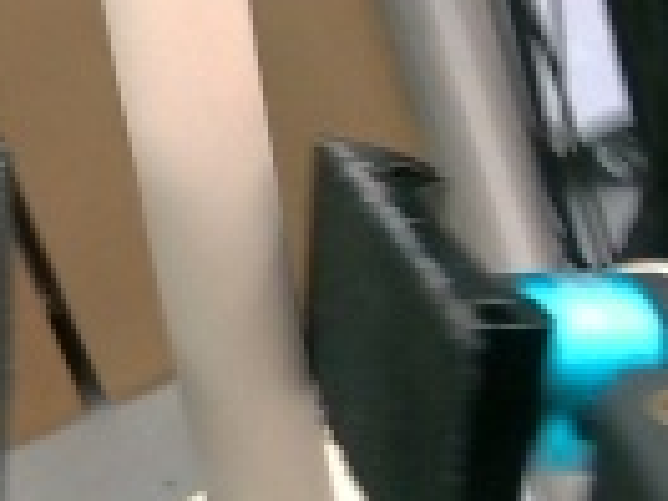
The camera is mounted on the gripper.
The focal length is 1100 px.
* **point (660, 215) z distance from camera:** 1.43m
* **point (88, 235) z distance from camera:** 1.81m
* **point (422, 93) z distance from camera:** 0.21m
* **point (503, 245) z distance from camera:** 0.22m
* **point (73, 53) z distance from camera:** 1.72m
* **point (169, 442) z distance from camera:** 1.78m
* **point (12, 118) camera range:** 1.71m
